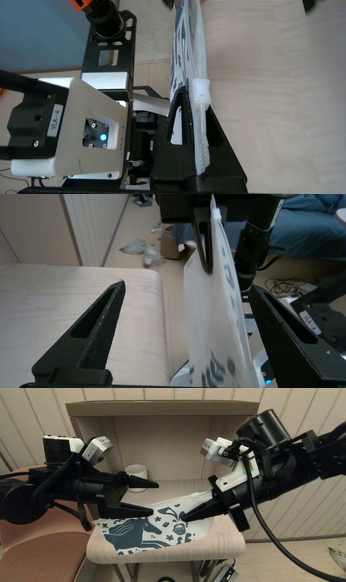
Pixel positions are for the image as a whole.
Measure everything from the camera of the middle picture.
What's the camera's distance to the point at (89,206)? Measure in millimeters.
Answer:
Its depth is about 1113 mm.
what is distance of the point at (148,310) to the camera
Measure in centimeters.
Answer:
Approximately 33.0 cm.
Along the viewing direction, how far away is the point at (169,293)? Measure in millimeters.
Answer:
I'd estimate 1381 mm.
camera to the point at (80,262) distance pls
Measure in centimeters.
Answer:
38.8 cm from the camera.
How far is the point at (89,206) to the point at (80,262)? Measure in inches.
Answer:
My estimate is 36.7 in.
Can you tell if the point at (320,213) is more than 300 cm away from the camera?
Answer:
Nope
